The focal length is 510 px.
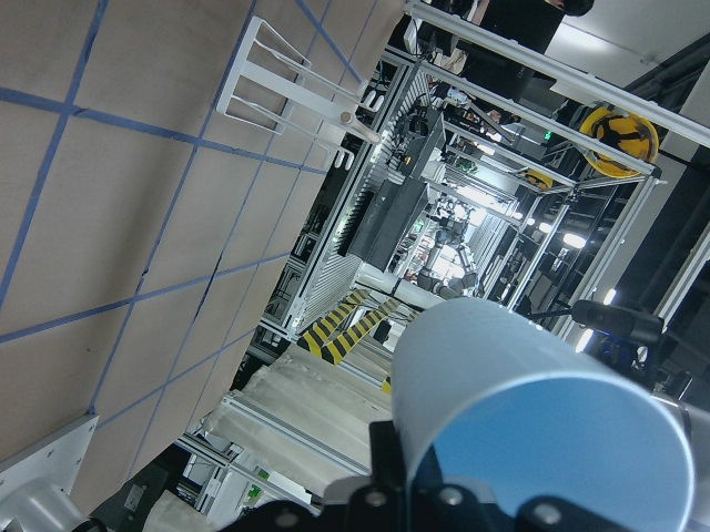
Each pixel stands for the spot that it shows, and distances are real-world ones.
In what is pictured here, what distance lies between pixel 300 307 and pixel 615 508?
6.286ft

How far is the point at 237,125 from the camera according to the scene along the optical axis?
765 millimetres

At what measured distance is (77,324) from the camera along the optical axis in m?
0.622

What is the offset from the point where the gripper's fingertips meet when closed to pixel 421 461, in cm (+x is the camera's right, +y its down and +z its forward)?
(0.3, -0.9, -3.2)

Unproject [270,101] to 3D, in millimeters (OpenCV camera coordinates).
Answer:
(-141, -267, 824)

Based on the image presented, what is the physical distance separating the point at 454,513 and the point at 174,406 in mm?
1128

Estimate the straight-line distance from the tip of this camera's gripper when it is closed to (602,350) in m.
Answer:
0.329

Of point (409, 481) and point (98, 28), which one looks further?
point (98, 28)

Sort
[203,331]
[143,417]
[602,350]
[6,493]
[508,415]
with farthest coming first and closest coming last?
[203,331], [143,417], [6,493], [602,350], [508,415]

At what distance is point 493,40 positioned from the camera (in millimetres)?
1220

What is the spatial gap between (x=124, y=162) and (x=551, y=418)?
0.527m

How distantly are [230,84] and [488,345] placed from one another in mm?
623

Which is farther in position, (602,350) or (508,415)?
(602,350)

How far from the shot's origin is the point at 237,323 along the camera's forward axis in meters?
1.276

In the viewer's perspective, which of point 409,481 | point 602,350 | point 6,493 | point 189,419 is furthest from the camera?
point 189,419

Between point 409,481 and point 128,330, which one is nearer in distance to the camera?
point 409,481

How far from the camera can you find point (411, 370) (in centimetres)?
16.1

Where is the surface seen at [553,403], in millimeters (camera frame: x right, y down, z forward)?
(65, 45, 171)

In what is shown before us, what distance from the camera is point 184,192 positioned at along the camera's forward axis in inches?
28.01

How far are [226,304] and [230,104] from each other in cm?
52.1

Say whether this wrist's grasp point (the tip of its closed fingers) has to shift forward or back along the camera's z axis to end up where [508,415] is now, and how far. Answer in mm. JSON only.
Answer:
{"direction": "forward", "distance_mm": 27}

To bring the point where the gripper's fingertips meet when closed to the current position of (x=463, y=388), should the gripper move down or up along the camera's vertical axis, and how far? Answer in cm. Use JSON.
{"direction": "up", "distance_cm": 2.7}

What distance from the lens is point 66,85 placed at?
43.6cm

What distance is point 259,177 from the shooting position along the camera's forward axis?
94.1 centimetres

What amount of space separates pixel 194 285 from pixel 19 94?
53.3 cm

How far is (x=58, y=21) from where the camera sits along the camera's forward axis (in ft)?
1.306

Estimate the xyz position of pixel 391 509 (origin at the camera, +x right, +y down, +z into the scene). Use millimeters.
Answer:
(7, 51, 109)
